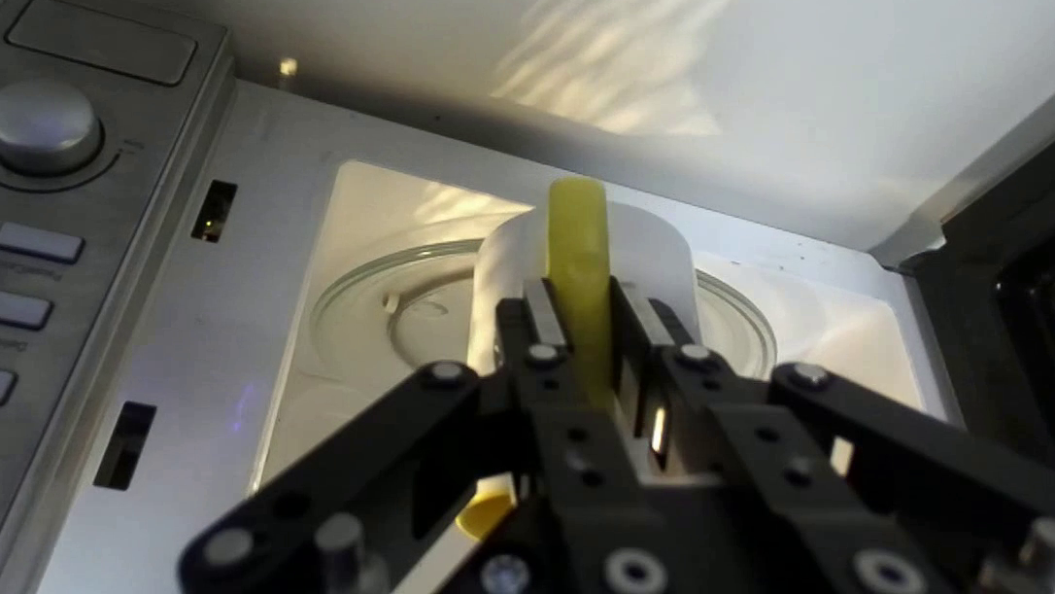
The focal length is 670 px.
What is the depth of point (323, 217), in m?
0.263
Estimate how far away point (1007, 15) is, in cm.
24.0
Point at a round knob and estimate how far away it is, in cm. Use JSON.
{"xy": [43, 127], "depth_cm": 20.5}
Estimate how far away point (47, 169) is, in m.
0.207
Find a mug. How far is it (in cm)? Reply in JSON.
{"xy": [654, 254], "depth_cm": 19.2}
